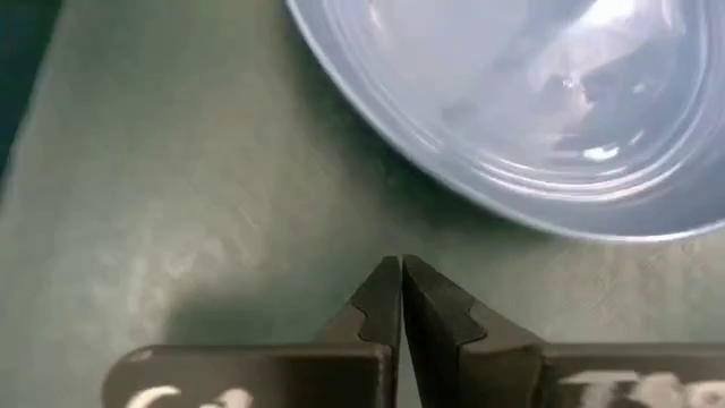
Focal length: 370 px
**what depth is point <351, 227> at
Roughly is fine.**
~14 centimeters

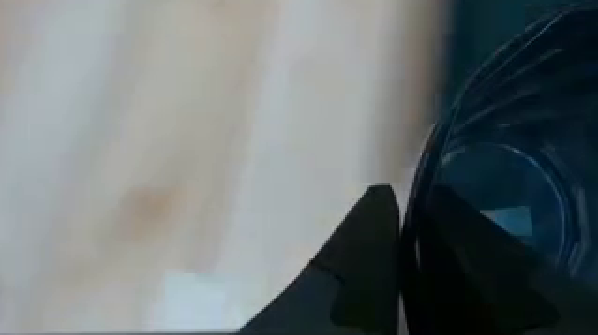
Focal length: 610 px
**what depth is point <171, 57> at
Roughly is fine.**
~34 centimeters

